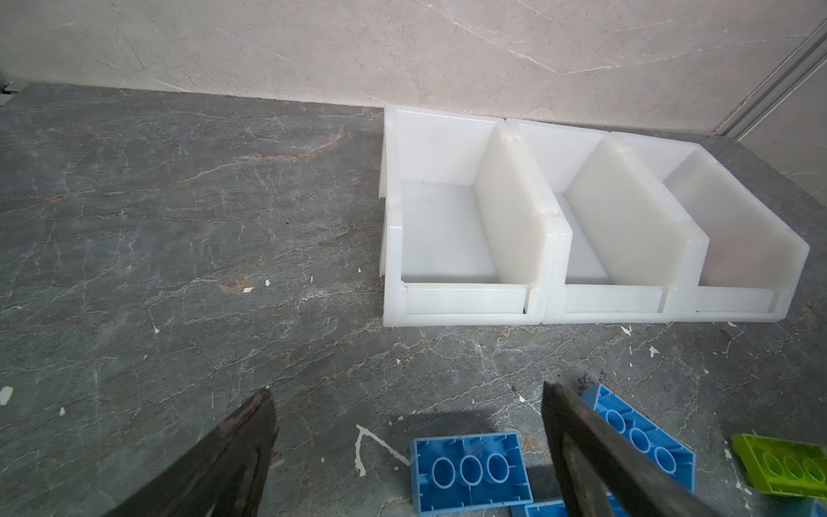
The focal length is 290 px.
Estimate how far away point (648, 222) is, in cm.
25.4
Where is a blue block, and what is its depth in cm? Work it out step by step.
Location: (469, 474)
Endpoints: (411, 477), (525, 470)
Size in the image = √((525 - 411)² + (477 - 470)²) = 114 px
True size ≈ 6.7 cm
Depth = focal length × true size / size in the image = 290 × 6.7 / 114 = 17.0 cm
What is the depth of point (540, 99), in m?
0.49
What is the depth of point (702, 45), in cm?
47.0
